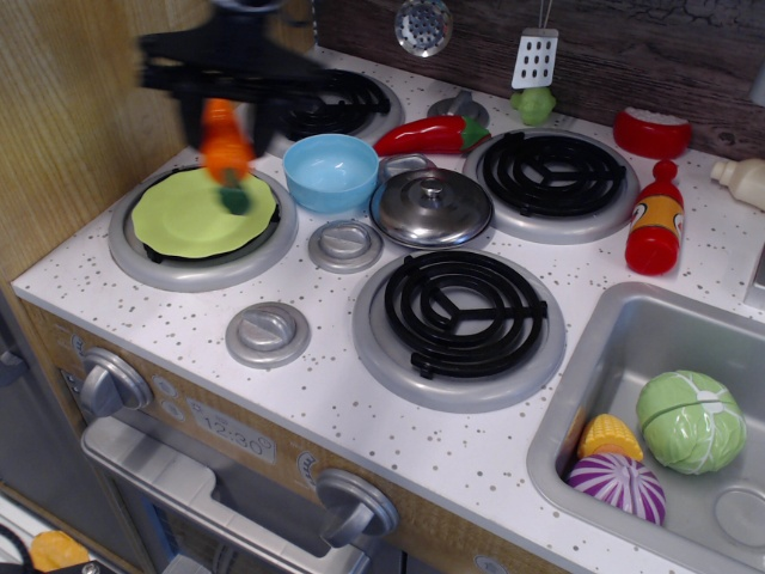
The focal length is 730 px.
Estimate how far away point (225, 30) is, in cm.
37.4
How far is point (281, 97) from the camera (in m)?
0.42
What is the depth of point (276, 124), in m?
0.43
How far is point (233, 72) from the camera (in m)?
0.40
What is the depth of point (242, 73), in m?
0.40
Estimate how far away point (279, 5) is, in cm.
36.5
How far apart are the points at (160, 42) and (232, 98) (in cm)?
4.9
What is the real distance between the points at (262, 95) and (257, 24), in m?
0.05
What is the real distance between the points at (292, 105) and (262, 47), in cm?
5.1
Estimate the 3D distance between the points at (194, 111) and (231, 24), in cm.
6.2
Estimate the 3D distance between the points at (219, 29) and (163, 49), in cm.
3.8
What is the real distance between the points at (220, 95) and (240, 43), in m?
0.04
